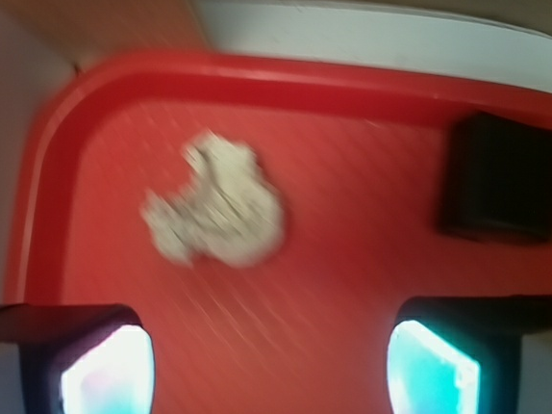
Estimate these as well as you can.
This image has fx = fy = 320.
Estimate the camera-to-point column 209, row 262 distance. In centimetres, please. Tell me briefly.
Looks like 16.0 cm.
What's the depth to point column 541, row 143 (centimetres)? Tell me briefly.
Close to 13.5 cm.
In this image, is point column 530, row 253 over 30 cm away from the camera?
Nope.
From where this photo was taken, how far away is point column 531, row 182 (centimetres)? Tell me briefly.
Roughly 13.3 cm from the viewpoint.
